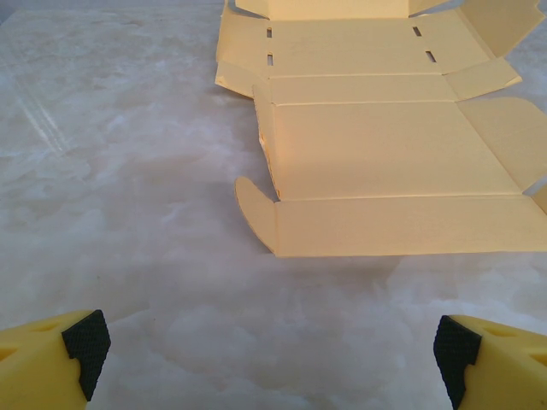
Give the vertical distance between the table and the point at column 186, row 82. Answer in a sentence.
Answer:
It's 0.0 cm up.
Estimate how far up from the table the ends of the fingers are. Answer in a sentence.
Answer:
The tips are 6.1 cm up.
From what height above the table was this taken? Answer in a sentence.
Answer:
The camera is at 15.6 cm.
